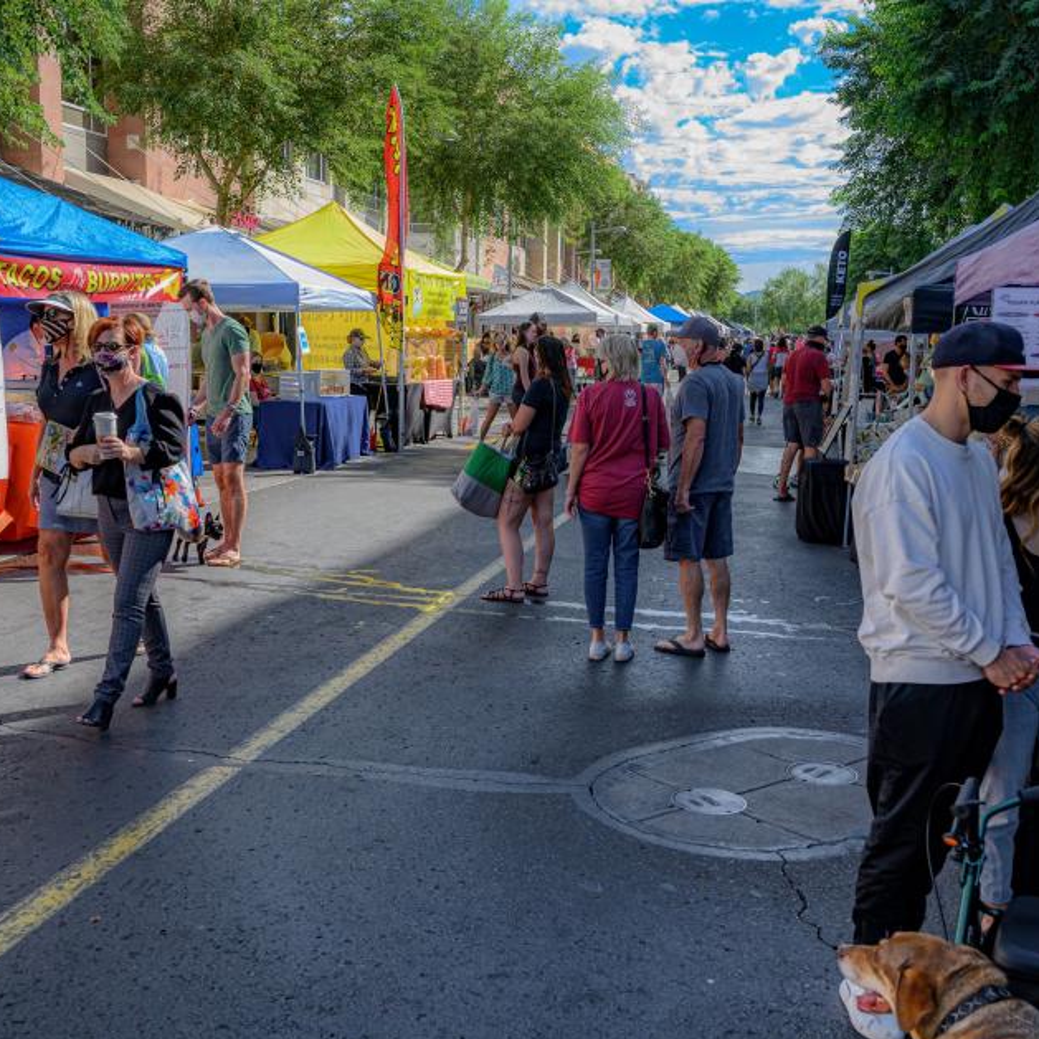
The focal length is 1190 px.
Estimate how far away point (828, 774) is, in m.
5.098
